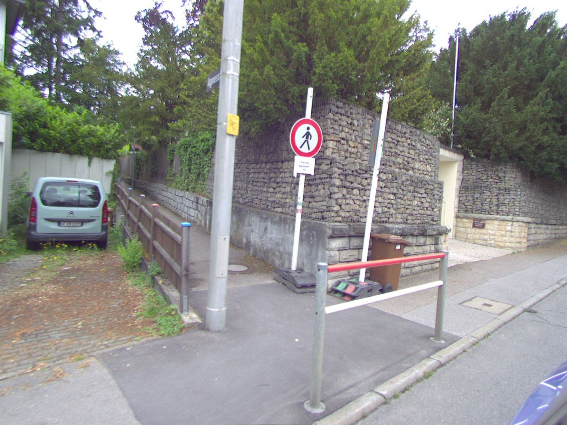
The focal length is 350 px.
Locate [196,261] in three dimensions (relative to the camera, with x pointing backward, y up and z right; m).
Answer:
(-6.58, -0.89, -1.64)

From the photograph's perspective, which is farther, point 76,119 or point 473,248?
point 76,119

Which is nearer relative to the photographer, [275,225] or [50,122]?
[275,225]

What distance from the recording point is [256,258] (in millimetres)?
7087

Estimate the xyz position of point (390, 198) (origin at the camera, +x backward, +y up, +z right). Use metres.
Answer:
(-6.79, 0.25, 2.04)

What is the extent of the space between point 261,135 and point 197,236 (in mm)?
3042

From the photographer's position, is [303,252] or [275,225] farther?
[275,225]

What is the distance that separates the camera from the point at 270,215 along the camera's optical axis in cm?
692

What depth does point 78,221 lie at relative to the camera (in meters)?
8.42

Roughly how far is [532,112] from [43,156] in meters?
17.3

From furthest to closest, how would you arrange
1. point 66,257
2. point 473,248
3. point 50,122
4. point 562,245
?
point 562,245, point 50,122, point 473,248, point 66,257

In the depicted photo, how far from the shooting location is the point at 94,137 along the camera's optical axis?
14184 mm

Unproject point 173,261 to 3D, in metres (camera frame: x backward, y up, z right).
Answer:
(-5.89, -0.80, -1.86)

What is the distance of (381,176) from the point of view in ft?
21.5

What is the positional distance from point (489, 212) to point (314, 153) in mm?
10017

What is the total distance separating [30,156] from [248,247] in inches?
406

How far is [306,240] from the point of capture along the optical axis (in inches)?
231

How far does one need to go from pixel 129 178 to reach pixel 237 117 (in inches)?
944

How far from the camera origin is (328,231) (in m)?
5.37

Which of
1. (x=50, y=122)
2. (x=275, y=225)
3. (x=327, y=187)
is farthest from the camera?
(x=50, y=122)

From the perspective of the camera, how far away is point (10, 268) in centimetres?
634

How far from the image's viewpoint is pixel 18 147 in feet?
39.9

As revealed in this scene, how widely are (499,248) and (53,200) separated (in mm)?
13399
